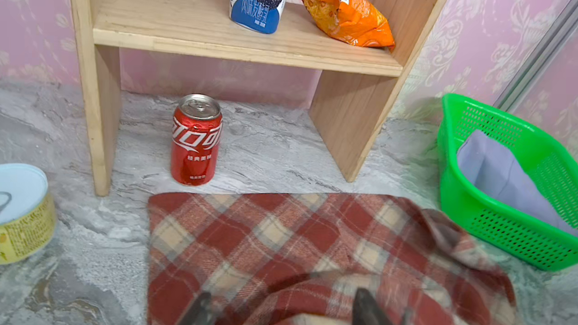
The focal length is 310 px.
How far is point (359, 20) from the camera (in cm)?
40.3
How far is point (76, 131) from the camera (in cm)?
47.8
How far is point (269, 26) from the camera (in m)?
0.378
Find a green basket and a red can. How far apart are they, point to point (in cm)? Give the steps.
Green basket: at (551, 249), depth ~ 46.4 cm
Red can: at (195, 119), depth ~ 38.9 cm
Difference across the image ~ 54.7 cm
Depth difference = 46.4 - 38.9 = 7.5 cm
Straight-line distance = sqrt(difference across the image**2 + depth difference**2) = sqrt(54.7**2 + 7.5**2) = 55.2 cm
